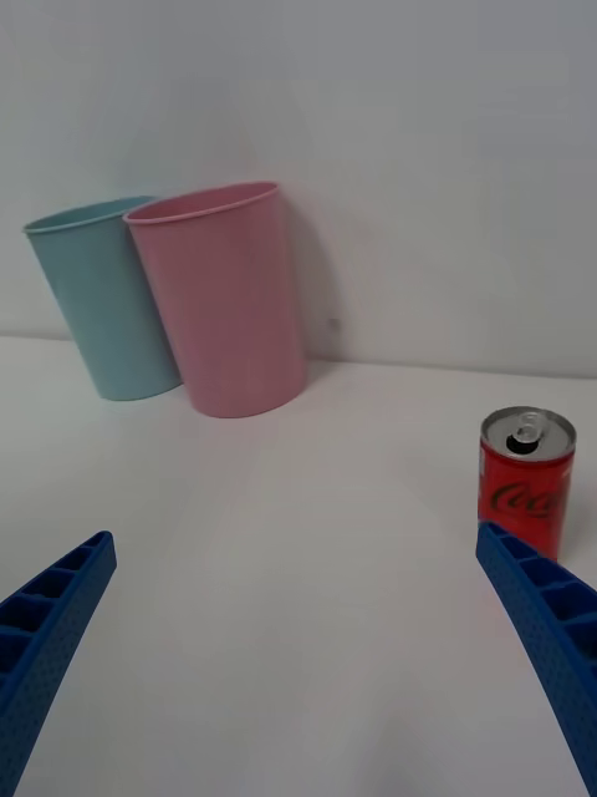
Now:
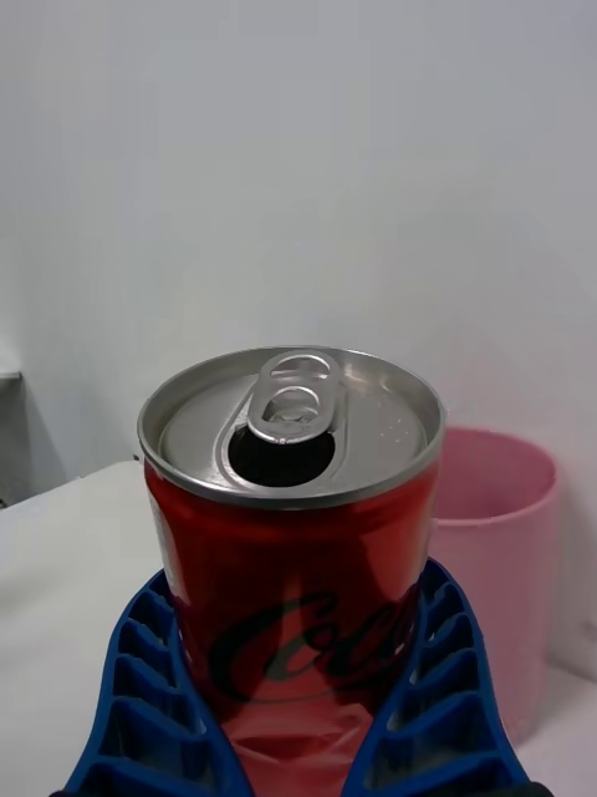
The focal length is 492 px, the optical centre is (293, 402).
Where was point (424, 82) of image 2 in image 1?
out of view
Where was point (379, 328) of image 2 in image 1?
[144, 113]
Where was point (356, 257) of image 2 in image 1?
[109, 46]
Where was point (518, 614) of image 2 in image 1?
[263, 287]
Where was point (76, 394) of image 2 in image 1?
out of view
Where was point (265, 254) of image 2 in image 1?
[28, 59]
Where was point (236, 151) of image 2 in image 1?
out of view
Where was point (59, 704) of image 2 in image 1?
out of view
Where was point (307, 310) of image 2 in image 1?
[82, 112]
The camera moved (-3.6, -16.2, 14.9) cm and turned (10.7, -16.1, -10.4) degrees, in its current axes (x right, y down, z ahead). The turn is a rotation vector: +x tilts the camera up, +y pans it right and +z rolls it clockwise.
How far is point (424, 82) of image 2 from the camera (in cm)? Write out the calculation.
Match in image 1: out of view, so can't triangulate
Depth by eye ~ 39.0 cm
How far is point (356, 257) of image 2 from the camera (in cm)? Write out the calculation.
Match in image 1: (109, 46)
Lens distortion: too large to triangulate
Depth by eye ~ 48.8 cm
